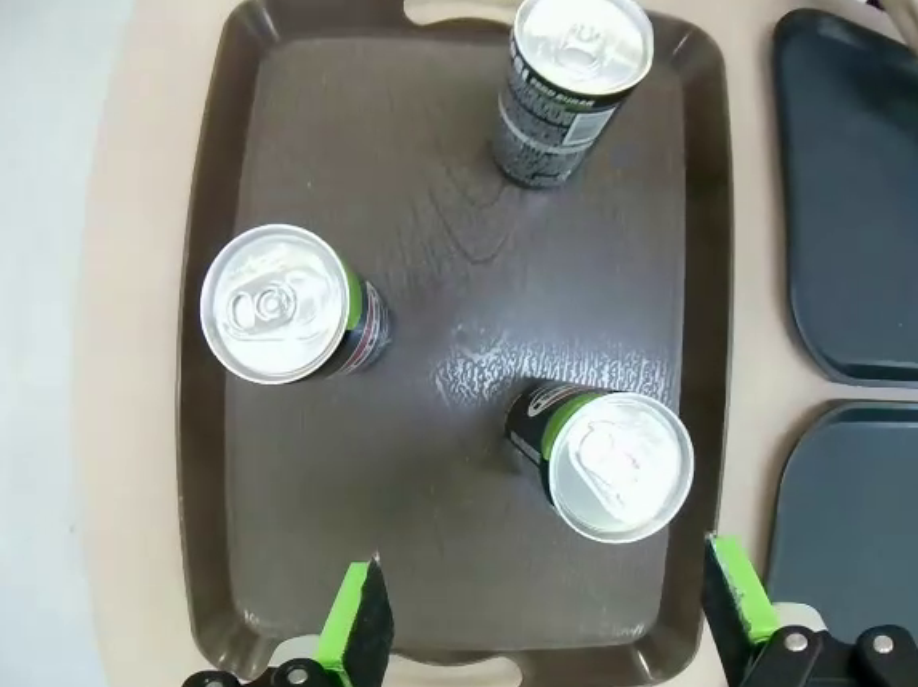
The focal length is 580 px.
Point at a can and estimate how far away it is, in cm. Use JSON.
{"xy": [624, 463], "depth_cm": 19.2}
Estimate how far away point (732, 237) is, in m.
0.287
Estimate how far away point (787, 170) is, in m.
0.313
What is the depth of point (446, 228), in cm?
29.5
